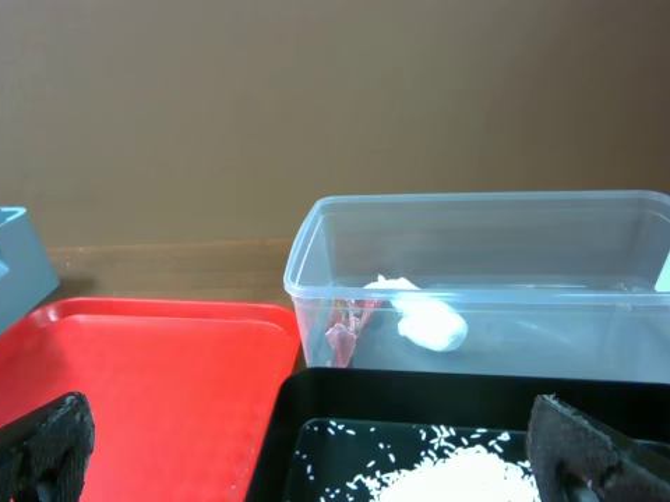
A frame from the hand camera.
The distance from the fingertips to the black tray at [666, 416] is 29.8 cm.
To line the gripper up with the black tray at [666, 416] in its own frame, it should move 22.2 cm right and 14.0 cm down.
